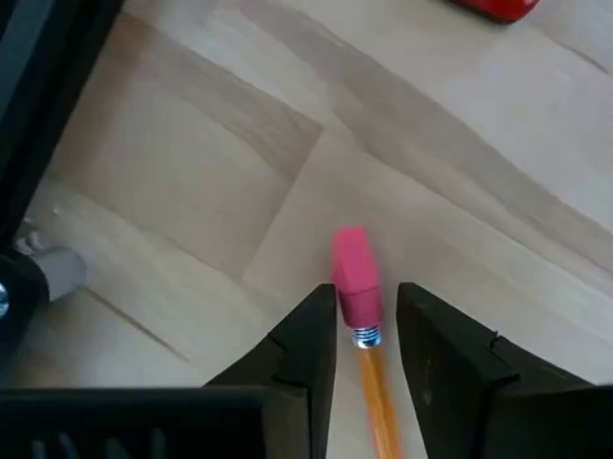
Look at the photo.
Operator: How far are the pencil at (363, 334) and the point at (158, 21) from each other in inches?
Robot: 3.8 inches.
Operator: how far is it the point at (96, 103) to the point at (3, 128)
[inches]
Robot: 0.9 inches.
Operator: Tell me the distance from the viewpoint to the pencil at (363, 334). [inches]
Robot: 4.3 inches.
Operator: From where this photo was taken, how far away is the point at (285, 80) in inches?
Robot: 4.1 inches.
